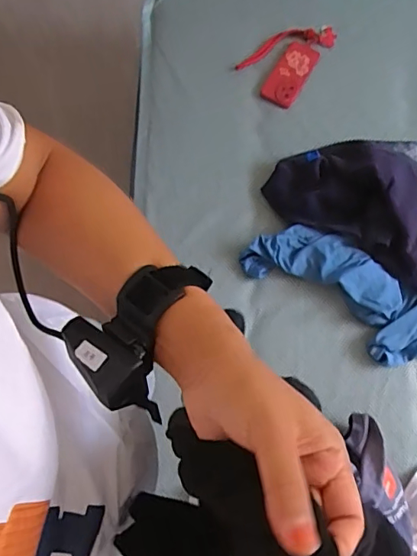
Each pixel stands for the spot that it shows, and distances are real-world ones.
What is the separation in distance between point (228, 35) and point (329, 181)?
442 mm

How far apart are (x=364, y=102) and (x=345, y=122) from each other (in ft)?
0.203

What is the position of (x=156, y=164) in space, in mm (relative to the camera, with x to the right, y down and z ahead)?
(-118, -261, 1141)

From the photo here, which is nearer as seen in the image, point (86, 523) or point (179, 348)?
point (179, 348)

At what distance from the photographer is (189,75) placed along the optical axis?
1.116 metres

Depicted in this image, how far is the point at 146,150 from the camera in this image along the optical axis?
1157mm

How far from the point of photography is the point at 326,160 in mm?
997

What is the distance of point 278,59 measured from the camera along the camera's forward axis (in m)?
1.131

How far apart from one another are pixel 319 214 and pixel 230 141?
27.7 centimetres

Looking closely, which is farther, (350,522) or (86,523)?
(86,523)

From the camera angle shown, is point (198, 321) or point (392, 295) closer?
point (198, 321)

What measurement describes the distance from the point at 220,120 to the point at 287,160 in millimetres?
191

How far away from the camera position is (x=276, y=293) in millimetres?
994

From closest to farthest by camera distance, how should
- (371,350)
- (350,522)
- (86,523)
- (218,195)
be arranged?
(350,522)
(86,523)
(371,350)
(218,195)

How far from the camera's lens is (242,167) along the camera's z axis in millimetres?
1082

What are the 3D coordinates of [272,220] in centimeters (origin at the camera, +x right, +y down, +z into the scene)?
(13.3, -12.0, 101.8)

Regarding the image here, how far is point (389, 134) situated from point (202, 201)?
0.442 m

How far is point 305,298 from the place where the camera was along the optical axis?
0.986 m

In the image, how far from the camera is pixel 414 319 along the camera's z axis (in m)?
0.941

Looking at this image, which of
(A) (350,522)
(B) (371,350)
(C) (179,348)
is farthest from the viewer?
(B) (371,350)

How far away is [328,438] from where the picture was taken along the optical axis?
268 millimetres

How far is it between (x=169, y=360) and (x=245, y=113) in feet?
2.937

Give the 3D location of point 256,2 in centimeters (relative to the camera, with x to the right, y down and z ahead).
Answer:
(11.3, -63.8, 114.4)
